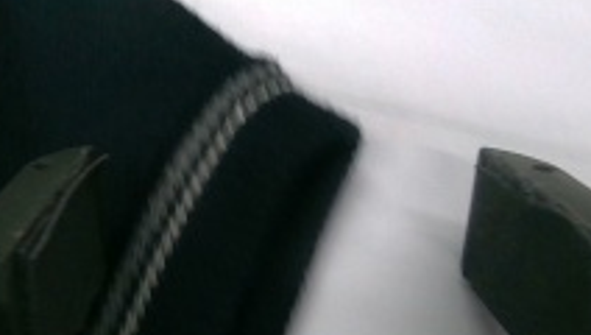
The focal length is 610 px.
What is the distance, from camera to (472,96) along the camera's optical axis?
12.4 cm

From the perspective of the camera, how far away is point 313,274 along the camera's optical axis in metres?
0.096

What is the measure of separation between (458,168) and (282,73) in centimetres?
3.8

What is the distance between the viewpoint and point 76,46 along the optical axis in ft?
0.380

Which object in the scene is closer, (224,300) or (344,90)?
(224,300)

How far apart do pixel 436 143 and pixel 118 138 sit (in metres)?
0.060

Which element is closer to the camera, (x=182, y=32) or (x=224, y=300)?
(x=224, y=300)

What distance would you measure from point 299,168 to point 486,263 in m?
0.031

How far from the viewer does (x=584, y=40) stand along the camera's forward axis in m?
0.131

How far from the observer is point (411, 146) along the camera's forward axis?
4.69 inches

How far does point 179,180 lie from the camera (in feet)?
0.308

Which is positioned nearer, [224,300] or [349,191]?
[224,300]

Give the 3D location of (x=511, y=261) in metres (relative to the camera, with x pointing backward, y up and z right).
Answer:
(-0.085, -0.013, 0.029)

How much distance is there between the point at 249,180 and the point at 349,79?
4.2 centimetres

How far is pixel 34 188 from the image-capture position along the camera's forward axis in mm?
81

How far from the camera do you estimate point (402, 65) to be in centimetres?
12.8

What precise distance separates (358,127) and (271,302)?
4.6cm

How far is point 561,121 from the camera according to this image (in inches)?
4.79

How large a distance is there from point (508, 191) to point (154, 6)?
0.242 ft

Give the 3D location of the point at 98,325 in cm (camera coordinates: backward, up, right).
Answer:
(-8.6, -2.3, -2.9)

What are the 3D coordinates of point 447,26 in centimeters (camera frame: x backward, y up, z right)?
(-13.3, 3.0, 3.2)
